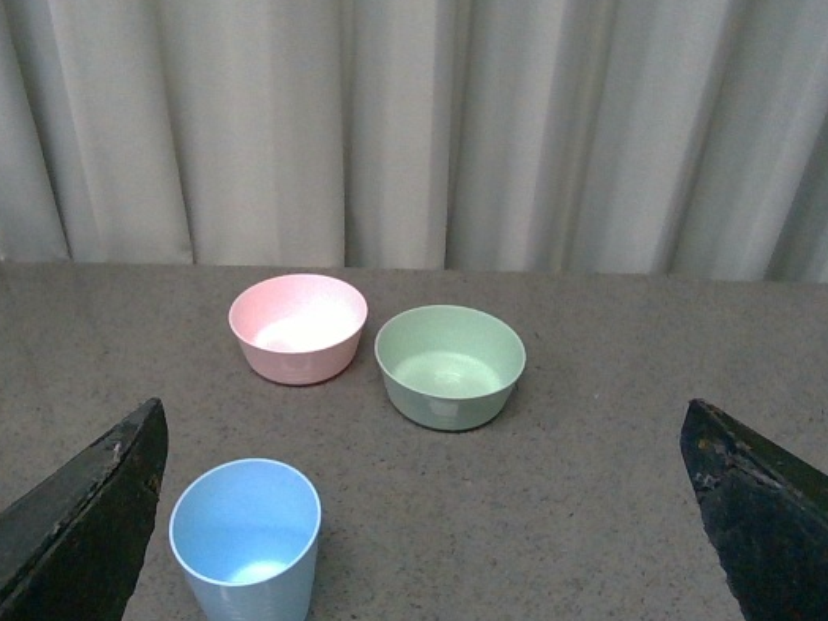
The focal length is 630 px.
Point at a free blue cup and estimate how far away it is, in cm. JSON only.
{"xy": [245, 542], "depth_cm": 37.6}
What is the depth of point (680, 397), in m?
0.519
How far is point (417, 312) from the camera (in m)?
0.546
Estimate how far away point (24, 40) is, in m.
0.604
